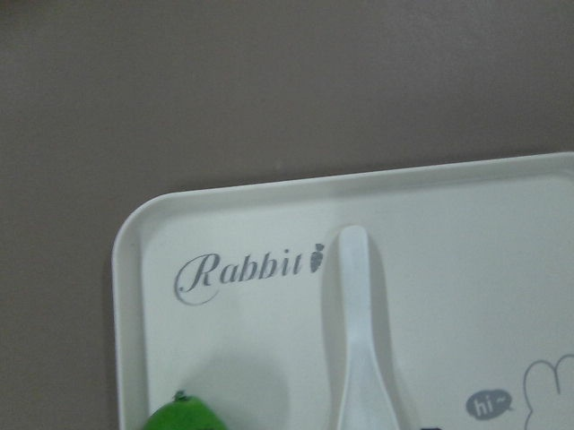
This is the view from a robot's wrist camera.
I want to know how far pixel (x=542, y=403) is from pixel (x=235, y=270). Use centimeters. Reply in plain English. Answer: It comes to 19.8 cm.
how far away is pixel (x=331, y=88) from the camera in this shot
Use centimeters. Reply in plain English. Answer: Depth: 26.4 cm.
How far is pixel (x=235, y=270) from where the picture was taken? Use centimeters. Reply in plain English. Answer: Around 24.0 cm.
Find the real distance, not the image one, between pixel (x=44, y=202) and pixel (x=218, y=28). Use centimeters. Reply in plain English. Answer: Just about 14.8 cm.
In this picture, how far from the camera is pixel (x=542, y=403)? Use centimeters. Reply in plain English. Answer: I'd say 24.6 cm.
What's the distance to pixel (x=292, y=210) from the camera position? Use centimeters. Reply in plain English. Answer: 24.9 cm from the camera.
